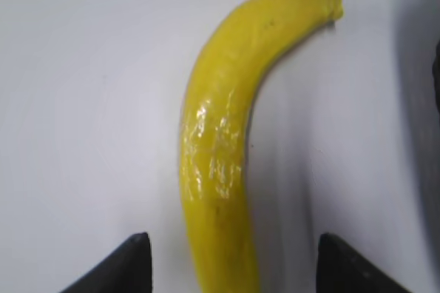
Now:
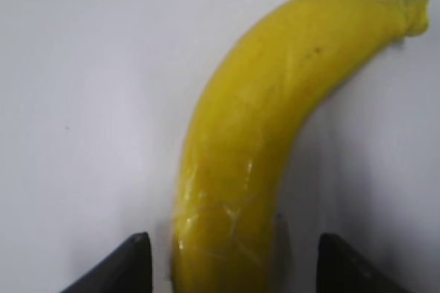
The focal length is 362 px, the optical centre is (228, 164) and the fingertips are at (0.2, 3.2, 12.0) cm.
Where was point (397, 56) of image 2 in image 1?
[330, 41]
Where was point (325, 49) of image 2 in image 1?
[277, 23]
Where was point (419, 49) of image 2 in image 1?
[345, 36]
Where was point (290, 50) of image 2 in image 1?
[255, 22]
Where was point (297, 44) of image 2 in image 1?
[259, 17]
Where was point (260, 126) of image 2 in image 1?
[237, 75]
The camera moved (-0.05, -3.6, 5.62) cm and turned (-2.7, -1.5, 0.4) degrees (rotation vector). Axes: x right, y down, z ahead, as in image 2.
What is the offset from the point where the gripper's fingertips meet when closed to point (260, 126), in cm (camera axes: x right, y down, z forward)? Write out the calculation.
Match in image 1: (237, 75)
Lens distortion: small
With the camera's turn undone = (237, 75) rotated by (2.7, 1.5, -0.4) degrees = (246, 56)
Shift in y = 56 - 126 = -70 px
Pixels from centre = 56 - 164 = -108 px
Depth = (focal length * move down - pixels from centre * move ahead) / shift = (362 * (-3.6) - (-108) * 5.62) / (-70) = (-1303.2 - (-606.96)) / (-70) = -696.24 / (-70) = 9.9 cm
Right of the camera = (x - centre x) * depth / focal length = (260 - 228) * 9.9 / 362 = 0.9 cm
Down from the camera = (y - centre y) * depth / focal length = (126 - 164) * 9.9 / 362 = -1.0 cm
Offset = (right, down, depth) - fingertips = (0.9, -1.0, 9.9) - (0.2, 3.2, 12.0) = (0.7, -4.2, -2.1) cm
Is that point where the fingertips would close? no
